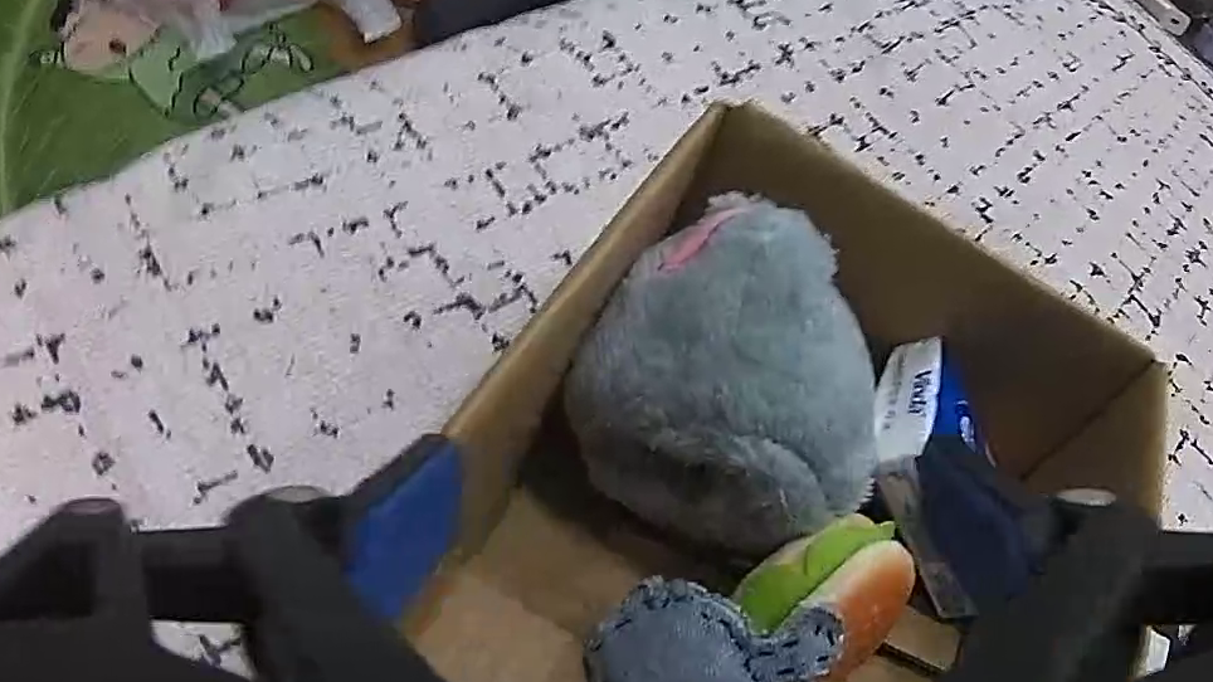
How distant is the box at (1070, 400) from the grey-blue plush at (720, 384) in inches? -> 4.8 inches
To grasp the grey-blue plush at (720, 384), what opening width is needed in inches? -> 2.9 inches
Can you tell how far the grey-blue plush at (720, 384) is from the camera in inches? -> 8.1 inches
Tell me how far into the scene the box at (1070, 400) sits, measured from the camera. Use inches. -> 10.3 inches
